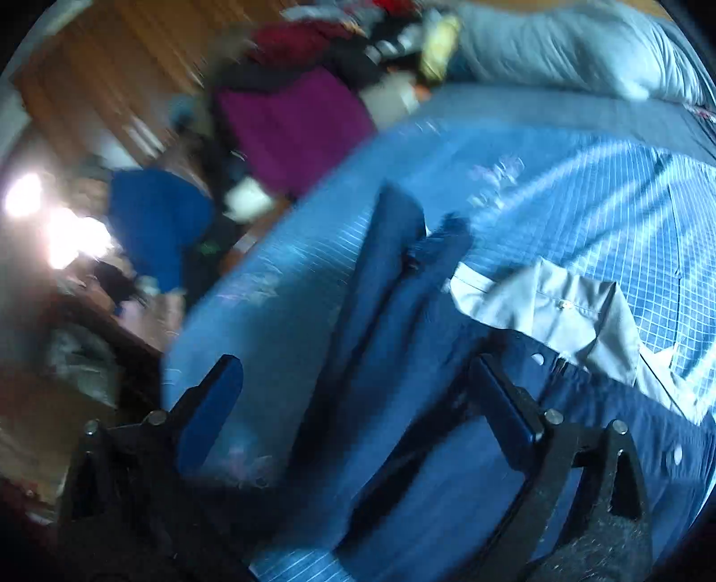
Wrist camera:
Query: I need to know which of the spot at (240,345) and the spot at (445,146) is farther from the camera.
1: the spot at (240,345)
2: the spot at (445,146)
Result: 2
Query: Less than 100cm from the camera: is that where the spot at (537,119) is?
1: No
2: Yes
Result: 2
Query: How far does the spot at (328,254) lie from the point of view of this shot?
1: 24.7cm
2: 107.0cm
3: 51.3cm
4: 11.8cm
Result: 3
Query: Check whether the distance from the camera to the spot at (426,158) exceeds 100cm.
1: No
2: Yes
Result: 1
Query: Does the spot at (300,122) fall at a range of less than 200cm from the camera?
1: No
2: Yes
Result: 2
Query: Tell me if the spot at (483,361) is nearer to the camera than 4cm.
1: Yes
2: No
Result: 2
